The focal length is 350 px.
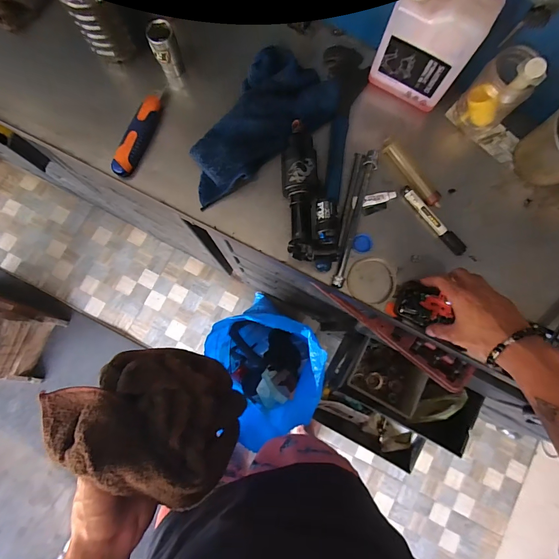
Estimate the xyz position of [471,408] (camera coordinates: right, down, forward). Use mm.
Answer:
(444, 298, 814)

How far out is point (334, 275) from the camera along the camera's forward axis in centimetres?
55.1

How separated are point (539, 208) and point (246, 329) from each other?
88.3 cm

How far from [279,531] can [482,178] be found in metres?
0.595

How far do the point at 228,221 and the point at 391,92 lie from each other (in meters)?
0.350

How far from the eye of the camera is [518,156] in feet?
1.870

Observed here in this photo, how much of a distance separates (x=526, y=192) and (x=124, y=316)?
4.601ft

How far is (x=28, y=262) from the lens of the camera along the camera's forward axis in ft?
4.837

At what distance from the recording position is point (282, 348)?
1095mm

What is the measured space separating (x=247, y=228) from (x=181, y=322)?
3.232 ft

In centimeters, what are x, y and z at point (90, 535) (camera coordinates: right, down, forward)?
(-17.8, 24.0, 33.0)

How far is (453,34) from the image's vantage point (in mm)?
445

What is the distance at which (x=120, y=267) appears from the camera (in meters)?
1.489

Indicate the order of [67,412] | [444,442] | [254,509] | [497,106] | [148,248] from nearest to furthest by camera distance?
1. [67,412]
2. [254,509]
3. [497,106]
4. [444,442]
5. [148,248]

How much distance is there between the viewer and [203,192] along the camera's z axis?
56.7cm

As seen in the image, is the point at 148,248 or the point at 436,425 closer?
the point at 436,425

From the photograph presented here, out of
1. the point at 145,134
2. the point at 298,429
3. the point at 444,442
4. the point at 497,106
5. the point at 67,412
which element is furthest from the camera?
the point at 298,429

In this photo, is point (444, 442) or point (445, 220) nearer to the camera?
point (445, 220)

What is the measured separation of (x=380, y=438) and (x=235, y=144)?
904mm

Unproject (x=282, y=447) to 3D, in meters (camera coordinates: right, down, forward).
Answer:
(0.005, 0.332, 0.692)

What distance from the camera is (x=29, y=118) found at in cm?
60.1

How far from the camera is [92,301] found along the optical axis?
57.67 inches

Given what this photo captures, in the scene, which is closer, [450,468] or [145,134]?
[145,134]
